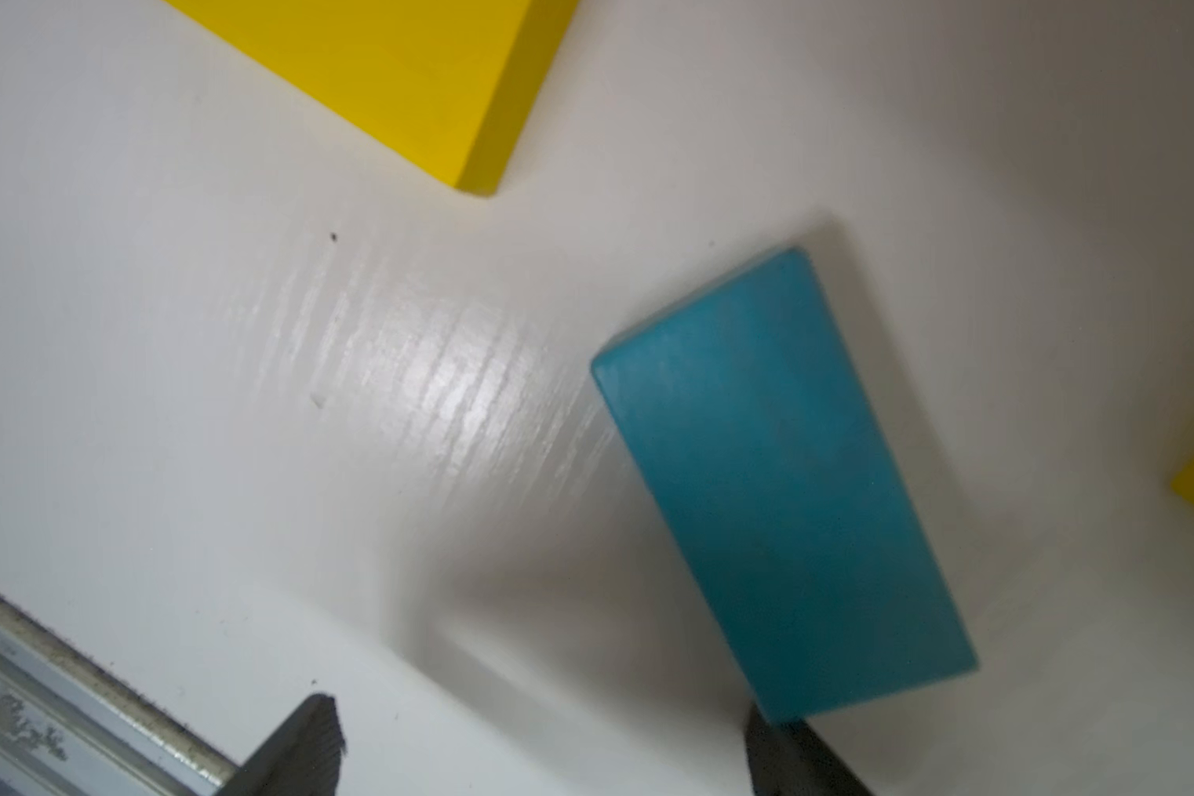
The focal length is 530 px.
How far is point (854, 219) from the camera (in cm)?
7.2
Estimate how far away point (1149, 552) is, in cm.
7.5
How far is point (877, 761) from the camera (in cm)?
9.3
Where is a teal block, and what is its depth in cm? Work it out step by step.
Location: (782, 490)
Edges: (692, 297), (863, 701)
Size in the image = sqrt((863 - 692)**2 + (701 - 297)**2) = 439 px
Real size ~ 6.5 cm
Depth = focal length * real size / size in the image = 530 * 6.5 / 439 = 7.8 cm
